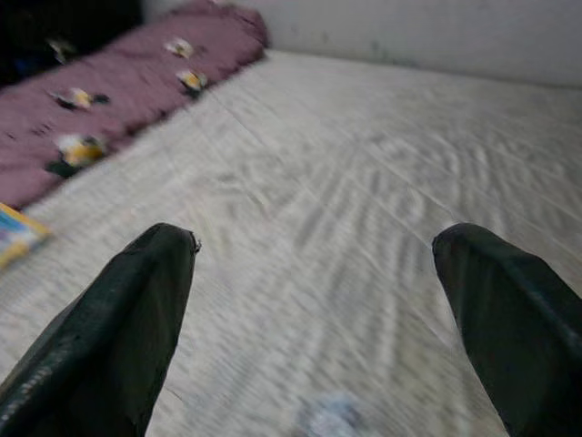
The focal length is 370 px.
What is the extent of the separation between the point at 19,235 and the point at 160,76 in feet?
2.113

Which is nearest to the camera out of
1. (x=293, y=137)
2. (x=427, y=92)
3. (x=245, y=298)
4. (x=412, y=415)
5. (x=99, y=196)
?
(x=412, y=415)

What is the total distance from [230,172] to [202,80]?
1.486ft

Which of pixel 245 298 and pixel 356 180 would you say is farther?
pixel 356 180

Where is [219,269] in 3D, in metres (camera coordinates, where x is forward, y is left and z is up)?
(0.480, 0.091, -0.069)

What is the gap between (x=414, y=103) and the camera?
3.198ft

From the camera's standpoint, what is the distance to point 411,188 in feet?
2.128

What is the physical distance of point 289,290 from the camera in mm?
452

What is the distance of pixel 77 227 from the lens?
1.801 ft

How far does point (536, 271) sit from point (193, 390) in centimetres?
34.8

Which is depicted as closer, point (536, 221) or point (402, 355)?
point (402, 355)

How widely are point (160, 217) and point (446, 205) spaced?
0.460m

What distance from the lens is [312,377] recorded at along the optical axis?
363mm

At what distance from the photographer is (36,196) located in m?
0.595

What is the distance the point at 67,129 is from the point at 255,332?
0.622 m

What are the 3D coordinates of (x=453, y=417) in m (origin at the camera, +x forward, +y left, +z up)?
(0.336, -0.149, -0.183)

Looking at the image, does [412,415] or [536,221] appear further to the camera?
[536,221]

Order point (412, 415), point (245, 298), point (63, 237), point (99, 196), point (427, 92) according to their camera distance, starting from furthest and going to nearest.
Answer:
point (427, 92) > point (99, 196) > point (63, 237) > point (245, 298) > point (412, 415)

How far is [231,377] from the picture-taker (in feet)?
1.187

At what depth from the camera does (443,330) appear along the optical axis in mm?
412

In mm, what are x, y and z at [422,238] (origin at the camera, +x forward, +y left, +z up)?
(540, -193, -32)

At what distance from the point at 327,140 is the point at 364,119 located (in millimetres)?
150

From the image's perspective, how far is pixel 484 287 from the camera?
8.0 centimetres
